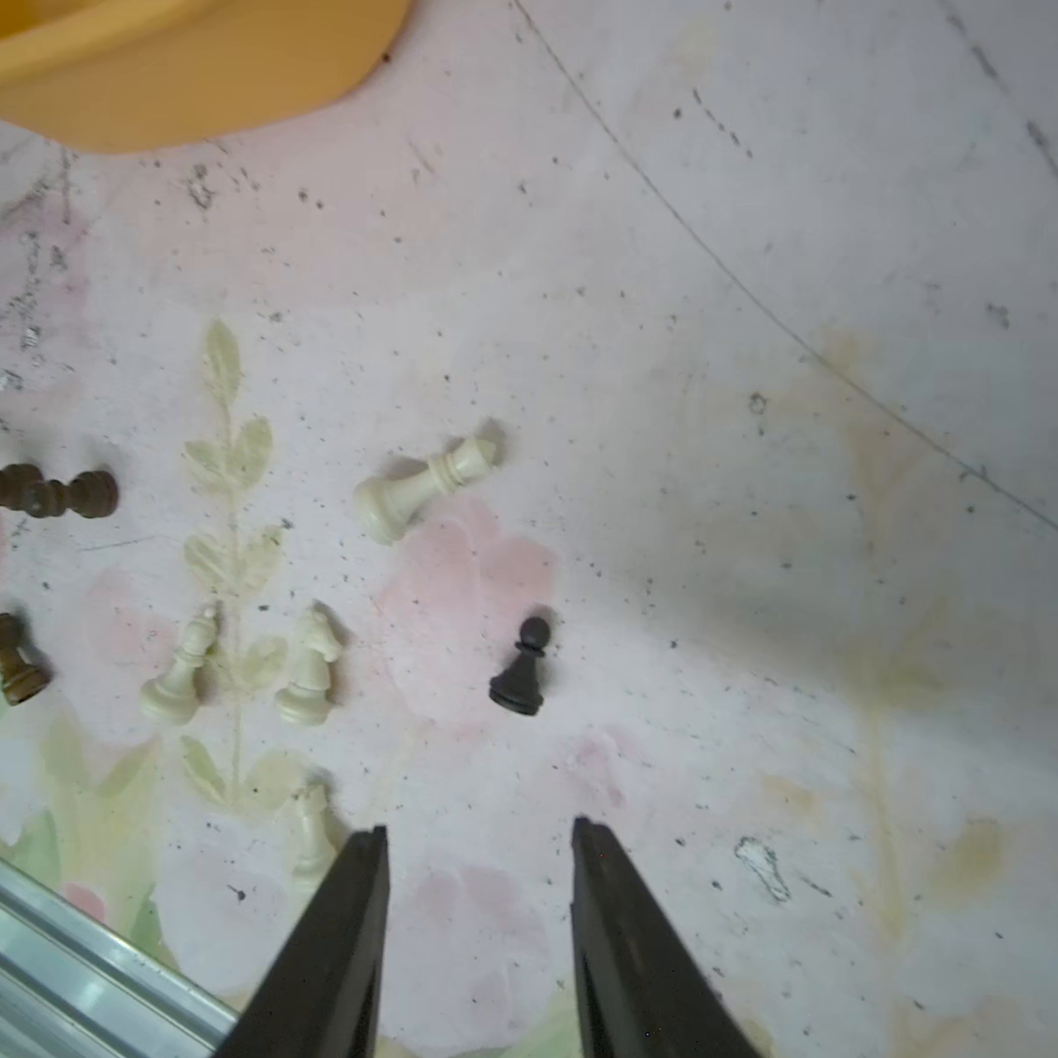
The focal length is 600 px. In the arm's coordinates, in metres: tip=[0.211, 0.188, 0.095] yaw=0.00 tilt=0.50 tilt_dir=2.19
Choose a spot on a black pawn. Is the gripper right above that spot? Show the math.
Black pawn: pixel (521, 670)
Going straight down, the gripper lands at: (558, 692)
Offset right in the picture ≈ -0.010 m
Offset up in the picture ≈ 0.006 m
Picture right, in the arm's axes = (cos(yaw), sin(yaw)) = (cos(0.00), sin(0.00)) = (1.000, 0.000)
Picture up, in the arm's axes = (-sin(yaw), cos(yaw)) = (0.000, 1.000)
Move = offset right * picture right + offset up * picture up = -0.010 * (1.000, 0.000) + 0.006 * (0.000, 1.000) = (-0.010, 0.006) m
Target = tip + move = (0.211, 0.188) + (-0.010, 0.006) = (0.201, 0.194) m
Length of the move = sqrt((-0.010)^2 + 0.006^2) = 0.012 m
Lined up (within 0.02 m)? 0.012 < 0.02, so yes
